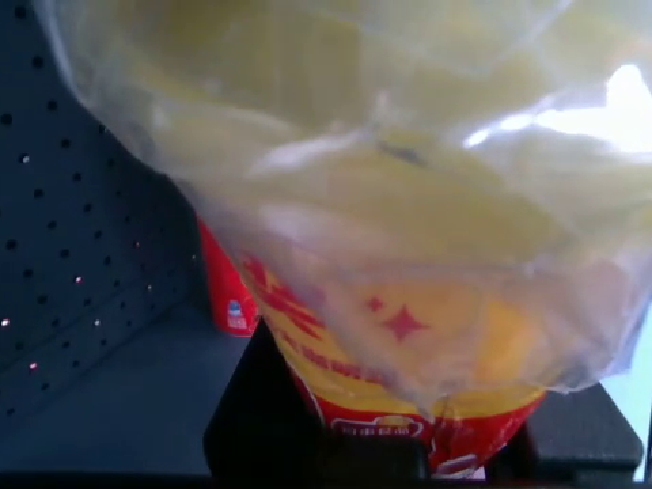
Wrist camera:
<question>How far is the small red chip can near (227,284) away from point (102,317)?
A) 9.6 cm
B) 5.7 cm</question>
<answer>A) 9.6 cm</answer>
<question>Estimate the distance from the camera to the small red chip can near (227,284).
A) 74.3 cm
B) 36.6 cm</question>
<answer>B) 36.6 cm</answer>
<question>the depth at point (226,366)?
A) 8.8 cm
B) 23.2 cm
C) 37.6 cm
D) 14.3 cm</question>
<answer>C) 37.6 cm</answer>
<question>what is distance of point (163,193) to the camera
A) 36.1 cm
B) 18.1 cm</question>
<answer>A) 36.1 cm</answer>
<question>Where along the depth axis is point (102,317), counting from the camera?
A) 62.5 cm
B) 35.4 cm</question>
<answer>B) 35.4 cm</answer>
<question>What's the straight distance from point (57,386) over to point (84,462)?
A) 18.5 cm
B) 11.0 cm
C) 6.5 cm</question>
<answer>C) 6.5 cm</answer>
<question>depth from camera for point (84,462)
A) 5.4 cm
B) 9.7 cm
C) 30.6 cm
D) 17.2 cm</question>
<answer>C) 30.6 cm</answer>
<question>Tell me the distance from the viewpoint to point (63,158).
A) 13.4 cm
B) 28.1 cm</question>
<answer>B) 28.1 cm</answer>
